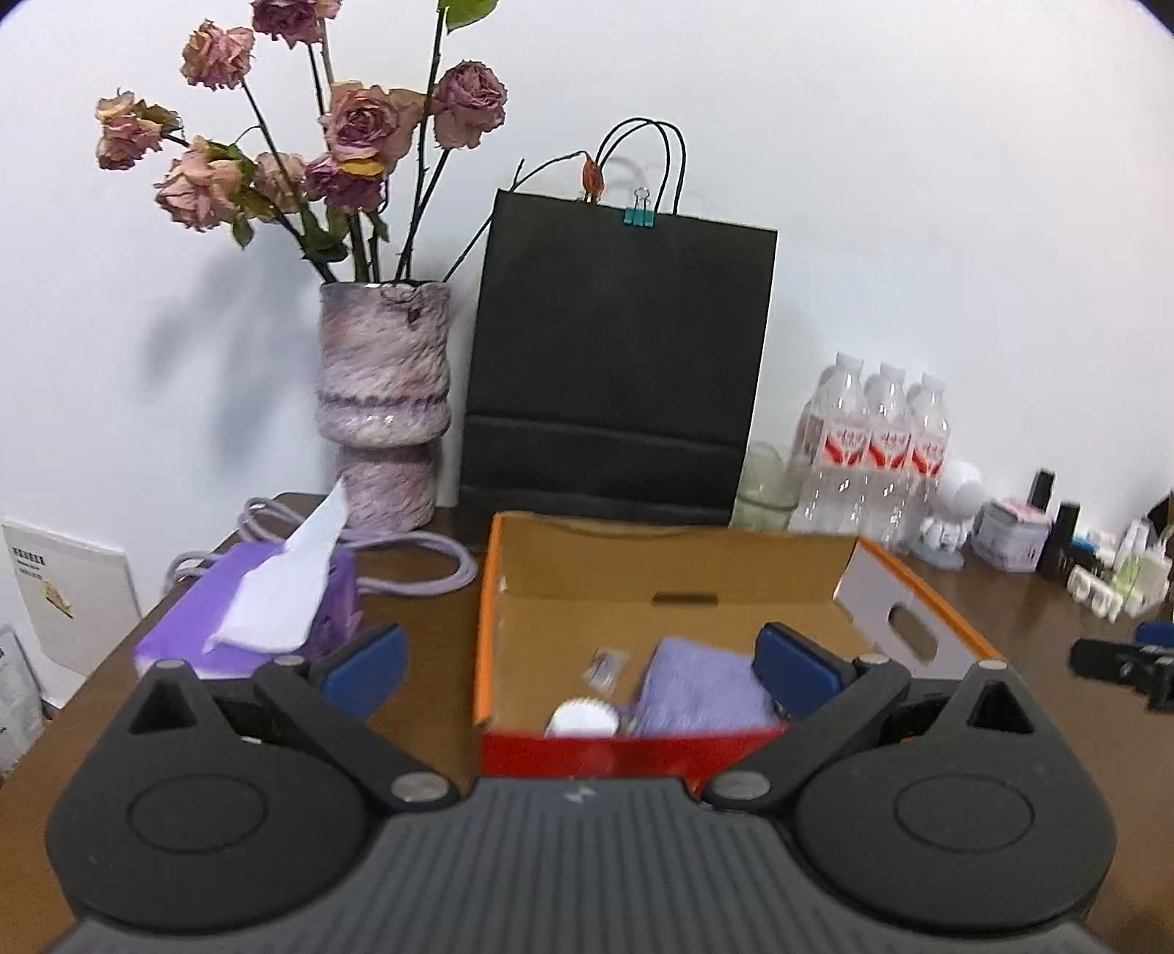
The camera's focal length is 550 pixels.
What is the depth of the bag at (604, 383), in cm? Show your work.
Physical span ≈ 24.7 cm
Edge pixels: (470, 364), (753, 405)
Apparent span = √((753 - 470)² + (405 - 364)²) = 286 px
Depth = focal length · physical span / apparent span = 550 · 24.7 / 286 = 47.5 cm
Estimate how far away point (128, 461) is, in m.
0.579
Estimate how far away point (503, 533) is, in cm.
41.6
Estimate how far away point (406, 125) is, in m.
0.315
